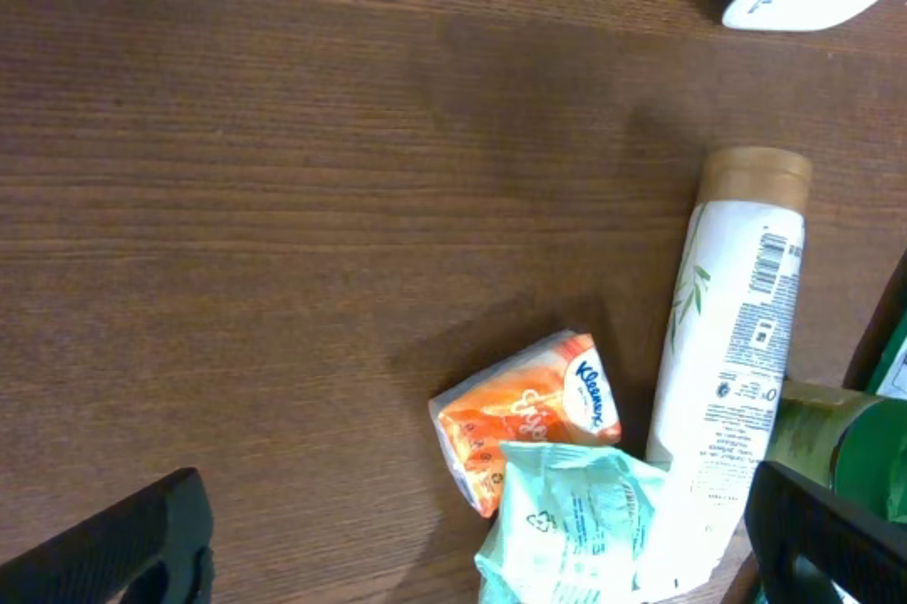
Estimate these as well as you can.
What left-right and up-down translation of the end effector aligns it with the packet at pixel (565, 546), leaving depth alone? 33 millimetres right, 107 millimetres down
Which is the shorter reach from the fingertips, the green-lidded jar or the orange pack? the orange pack
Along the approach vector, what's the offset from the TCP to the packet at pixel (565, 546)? 79 millimetres
